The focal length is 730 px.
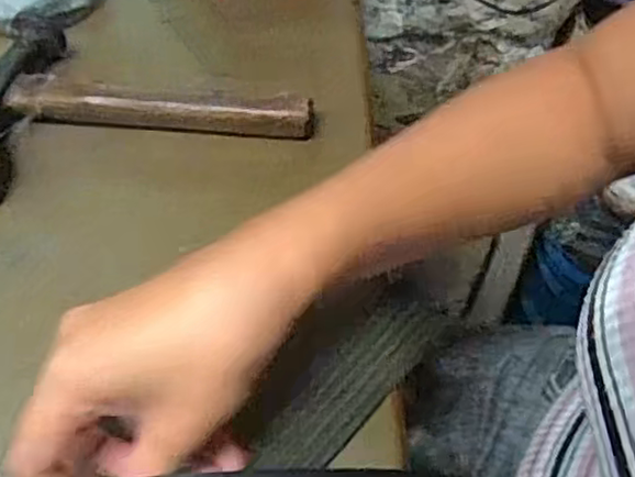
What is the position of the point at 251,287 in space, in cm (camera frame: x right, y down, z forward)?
(-2.4, 1.6, 26.0)

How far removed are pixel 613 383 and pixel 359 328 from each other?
0.137 metres

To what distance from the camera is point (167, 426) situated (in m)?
0.265

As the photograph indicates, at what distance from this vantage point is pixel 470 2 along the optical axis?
2.020 ft

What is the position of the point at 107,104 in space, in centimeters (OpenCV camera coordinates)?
(-11.8, -7.5, 39.8)

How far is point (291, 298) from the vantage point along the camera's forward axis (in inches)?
10.39

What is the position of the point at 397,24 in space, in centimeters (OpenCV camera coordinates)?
(7.2, -19.6, 64.7)

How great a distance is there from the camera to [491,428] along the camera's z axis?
464mm

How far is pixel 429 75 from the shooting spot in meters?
0.694

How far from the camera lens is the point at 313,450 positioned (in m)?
0.316

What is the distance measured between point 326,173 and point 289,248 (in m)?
0.158

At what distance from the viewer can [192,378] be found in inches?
10.25

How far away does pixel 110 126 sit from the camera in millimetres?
409

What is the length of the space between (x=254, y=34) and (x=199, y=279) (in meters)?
0.246

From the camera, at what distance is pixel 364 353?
336 millimetres
